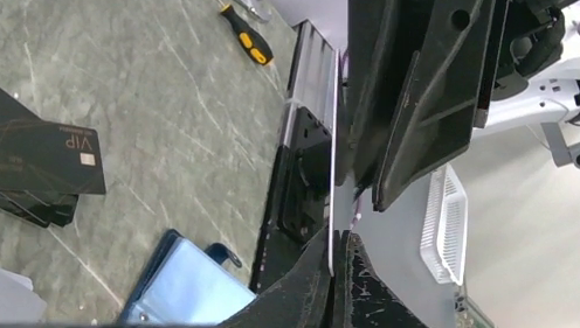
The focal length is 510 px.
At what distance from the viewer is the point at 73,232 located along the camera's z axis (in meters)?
0.38

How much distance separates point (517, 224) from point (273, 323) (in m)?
1.55

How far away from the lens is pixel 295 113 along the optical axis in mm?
675

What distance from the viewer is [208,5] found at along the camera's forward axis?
61.7 centimetres

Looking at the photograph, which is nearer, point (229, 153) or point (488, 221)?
point (229, 153)

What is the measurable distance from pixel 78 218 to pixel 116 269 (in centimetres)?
4.6

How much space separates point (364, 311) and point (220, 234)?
422 mm

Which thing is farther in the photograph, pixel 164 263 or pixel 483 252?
pixel 483 252

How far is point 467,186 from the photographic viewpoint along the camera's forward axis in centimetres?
132.9

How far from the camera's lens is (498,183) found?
51.39 inches

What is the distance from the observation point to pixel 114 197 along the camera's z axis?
0.42 metres

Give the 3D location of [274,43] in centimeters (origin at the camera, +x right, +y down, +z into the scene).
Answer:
(-1.8, -16.5, 71.0)

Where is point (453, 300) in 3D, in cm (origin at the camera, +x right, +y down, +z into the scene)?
(30.7, 25.7, 90.7)

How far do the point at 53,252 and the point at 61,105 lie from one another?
0.12m

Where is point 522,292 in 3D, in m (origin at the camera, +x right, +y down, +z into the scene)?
(0.899, 0.498, 1.829)

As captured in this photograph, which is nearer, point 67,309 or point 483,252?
point 67,309

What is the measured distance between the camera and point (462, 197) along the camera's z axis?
103.4 centimetres

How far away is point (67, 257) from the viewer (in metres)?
0.37

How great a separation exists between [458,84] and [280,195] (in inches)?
15.25

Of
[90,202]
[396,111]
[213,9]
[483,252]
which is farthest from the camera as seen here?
[483,252]

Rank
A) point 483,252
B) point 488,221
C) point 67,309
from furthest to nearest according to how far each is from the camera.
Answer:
1. point 483,252
2. point 488,221
3. point 67,309

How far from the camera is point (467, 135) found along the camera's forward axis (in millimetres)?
222

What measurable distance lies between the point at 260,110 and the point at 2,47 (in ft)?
0.94
